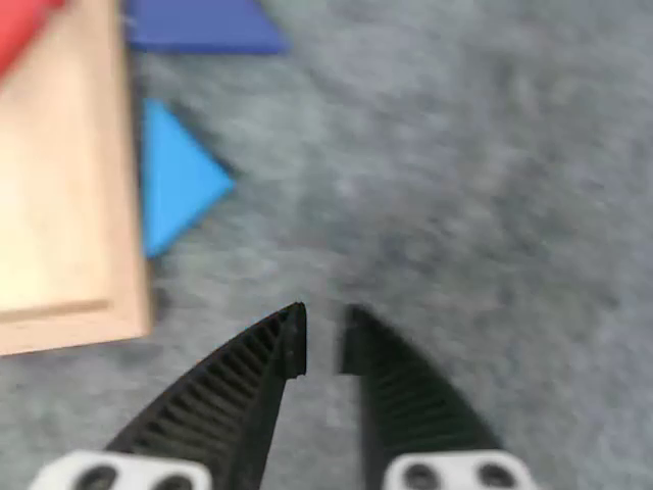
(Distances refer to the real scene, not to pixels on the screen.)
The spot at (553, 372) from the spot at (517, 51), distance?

~11 centimeters.

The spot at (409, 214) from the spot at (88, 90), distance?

~11 centimeters.

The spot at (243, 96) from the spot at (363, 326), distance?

~8 centimeters.

